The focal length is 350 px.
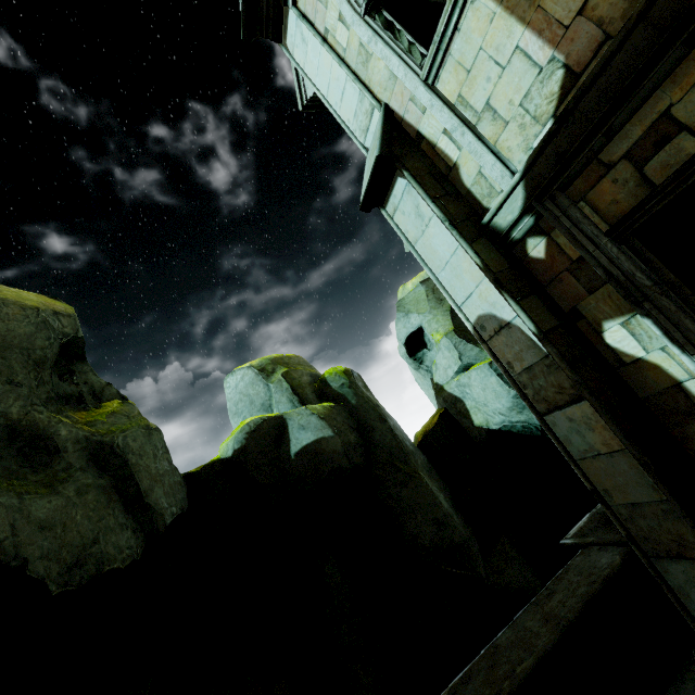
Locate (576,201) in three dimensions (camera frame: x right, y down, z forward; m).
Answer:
(2.30, -1.47, 3.49)

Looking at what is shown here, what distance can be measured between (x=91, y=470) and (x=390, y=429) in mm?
5127

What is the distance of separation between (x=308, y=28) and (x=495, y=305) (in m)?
5.84

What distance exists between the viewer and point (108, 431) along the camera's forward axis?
16.2ft

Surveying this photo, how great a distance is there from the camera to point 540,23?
10.6 ft

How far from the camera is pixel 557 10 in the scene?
10.2 ft

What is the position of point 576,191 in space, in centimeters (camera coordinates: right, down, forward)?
(228, -155, 346)

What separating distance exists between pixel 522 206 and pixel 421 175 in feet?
4.70

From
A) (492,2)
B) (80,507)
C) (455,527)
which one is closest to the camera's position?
(492,2)

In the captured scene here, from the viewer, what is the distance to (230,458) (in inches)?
261

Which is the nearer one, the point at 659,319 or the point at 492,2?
the point at 659,319

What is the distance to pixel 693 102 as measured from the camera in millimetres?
2600

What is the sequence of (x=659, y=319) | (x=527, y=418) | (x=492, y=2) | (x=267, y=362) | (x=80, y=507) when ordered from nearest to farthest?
(x=659, y=319)
(x=492, y=2)
(x=80, y=507)
(x=527, y=418)
(x=267, y=362)

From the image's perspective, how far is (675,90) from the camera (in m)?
2.65

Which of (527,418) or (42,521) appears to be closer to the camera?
(42,521)

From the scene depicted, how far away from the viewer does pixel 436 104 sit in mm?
4434

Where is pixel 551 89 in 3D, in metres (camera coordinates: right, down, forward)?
(1.96, -2.48, 3.34)

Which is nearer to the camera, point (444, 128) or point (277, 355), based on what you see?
point (444, 128)

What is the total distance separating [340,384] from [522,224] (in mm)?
5092

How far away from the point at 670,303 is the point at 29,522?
644 cm

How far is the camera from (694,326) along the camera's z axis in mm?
2982

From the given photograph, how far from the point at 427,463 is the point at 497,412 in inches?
78.0

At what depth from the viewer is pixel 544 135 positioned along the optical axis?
331 centimetres
